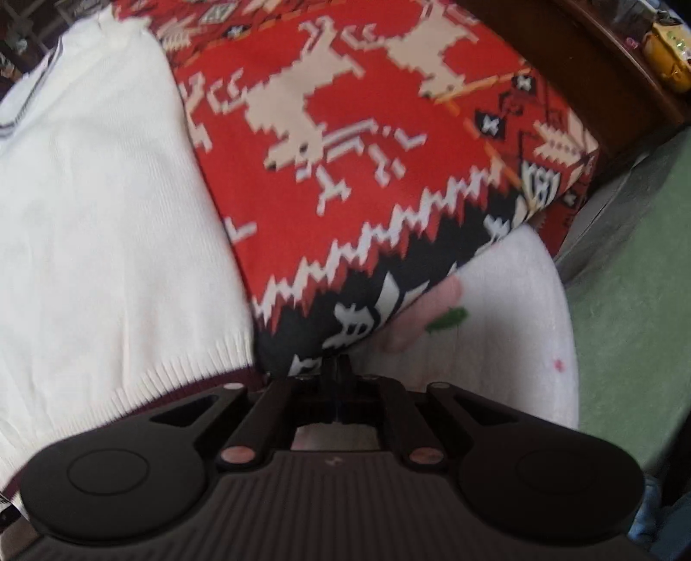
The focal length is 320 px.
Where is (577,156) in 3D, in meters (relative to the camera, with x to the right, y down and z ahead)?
(0.180, -0.095, 0.171)

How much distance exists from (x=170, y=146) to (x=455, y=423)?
0.692 ft

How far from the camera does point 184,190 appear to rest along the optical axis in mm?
167

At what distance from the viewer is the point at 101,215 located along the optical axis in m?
0.162

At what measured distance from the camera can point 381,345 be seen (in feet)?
0.539

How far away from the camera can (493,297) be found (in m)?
0.161

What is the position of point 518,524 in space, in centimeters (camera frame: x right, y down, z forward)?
(2.9, 3.7, 3.3)

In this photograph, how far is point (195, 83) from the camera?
0.189 m

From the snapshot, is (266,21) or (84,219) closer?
(84,219)

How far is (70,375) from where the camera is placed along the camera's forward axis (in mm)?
146

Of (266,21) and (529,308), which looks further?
(266,21)

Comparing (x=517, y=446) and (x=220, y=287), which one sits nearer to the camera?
(x=517, y=446)

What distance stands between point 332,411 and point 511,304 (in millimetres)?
123

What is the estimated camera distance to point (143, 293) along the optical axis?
0.502 ft

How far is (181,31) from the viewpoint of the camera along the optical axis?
203mm

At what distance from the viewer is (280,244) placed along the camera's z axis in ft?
0.547

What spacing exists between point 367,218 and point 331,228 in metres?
0.020

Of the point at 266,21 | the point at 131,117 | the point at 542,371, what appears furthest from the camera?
the point at 266,21

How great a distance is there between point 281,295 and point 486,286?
111 mm

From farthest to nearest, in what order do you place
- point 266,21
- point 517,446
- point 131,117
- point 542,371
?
1. point 266,21
2. point 131,117
3. point 542,371
4. point 517,446

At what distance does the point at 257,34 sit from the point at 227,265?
0.196 meters

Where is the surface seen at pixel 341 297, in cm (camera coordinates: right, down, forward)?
(0.4, 0.6, 16.3)
